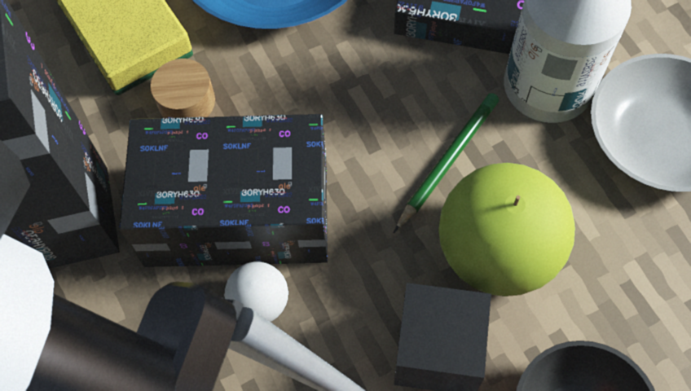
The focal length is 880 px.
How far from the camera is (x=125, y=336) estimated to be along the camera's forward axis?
12.79 inches

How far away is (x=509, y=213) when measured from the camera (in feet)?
1.687

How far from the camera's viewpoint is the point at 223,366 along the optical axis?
0.558 m

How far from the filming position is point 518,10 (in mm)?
632

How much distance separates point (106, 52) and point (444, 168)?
0.253 meters

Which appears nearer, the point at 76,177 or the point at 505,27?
the point at 76,177

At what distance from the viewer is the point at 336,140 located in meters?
0.624

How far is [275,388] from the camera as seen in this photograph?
551 millimetres

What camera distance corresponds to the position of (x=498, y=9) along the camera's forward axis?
24.93 inches

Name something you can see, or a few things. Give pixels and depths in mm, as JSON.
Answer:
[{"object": "box", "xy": [226, 191], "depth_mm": 534}, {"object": "ball", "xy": [258, 289], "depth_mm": 537}, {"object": "pen", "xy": [448, 159], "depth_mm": 605}, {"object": "block", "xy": [442, 339], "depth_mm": 510}]

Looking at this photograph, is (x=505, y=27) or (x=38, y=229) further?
(x=505, y=27)

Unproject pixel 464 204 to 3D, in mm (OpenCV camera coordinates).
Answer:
(71, 5, 528)

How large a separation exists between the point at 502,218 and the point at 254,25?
242 mm

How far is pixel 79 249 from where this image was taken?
1.875ft

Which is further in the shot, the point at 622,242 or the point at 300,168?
the point at 622,242

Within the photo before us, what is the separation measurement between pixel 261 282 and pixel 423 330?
104 mm

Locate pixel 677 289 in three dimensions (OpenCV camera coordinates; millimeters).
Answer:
(216, 61, 573)

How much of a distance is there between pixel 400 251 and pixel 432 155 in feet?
0.247
